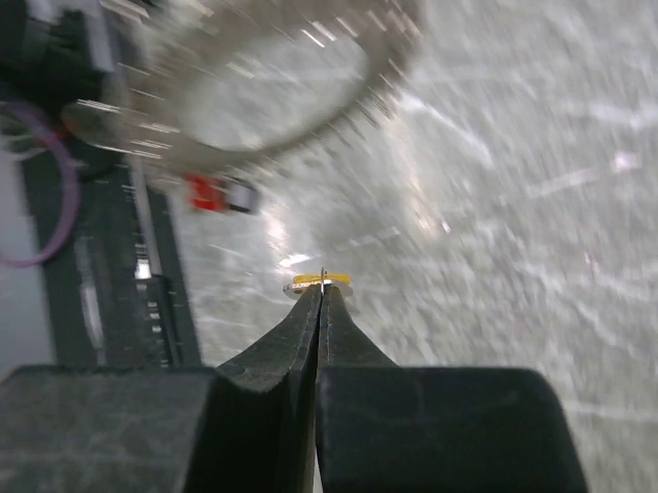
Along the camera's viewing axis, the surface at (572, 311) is 34.2 cm out.
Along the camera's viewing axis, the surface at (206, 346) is 38.9 cm out.
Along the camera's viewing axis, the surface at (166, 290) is 40.4 cm out.
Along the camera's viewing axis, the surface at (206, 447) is 3.3 cm out.
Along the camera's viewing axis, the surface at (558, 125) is 36.2 cm out.
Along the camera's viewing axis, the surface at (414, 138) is 38.2 cm out.
